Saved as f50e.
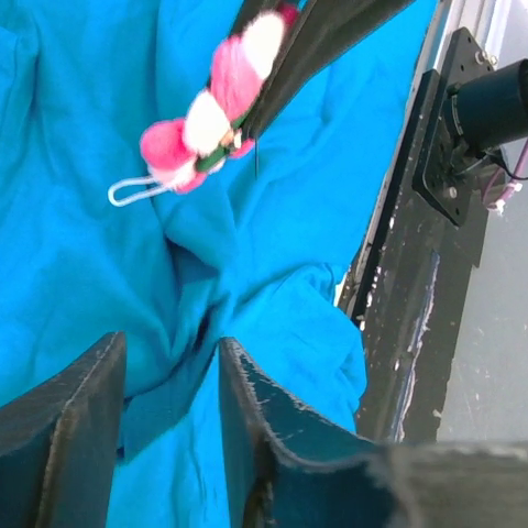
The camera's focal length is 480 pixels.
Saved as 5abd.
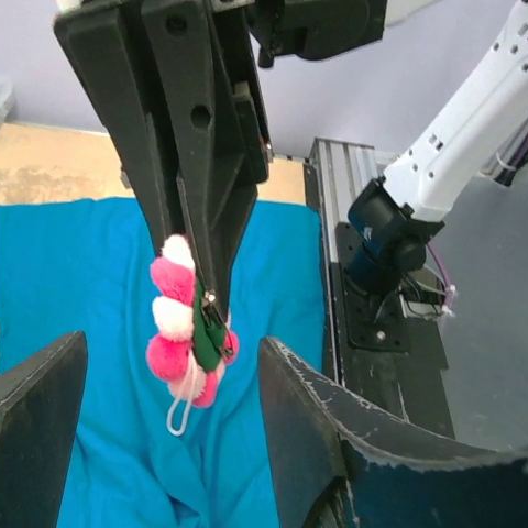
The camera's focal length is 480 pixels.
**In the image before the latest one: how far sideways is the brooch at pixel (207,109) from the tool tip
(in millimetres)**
right: 10 millimetres

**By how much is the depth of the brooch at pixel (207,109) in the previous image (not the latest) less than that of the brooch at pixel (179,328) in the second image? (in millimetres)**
40 millimetres

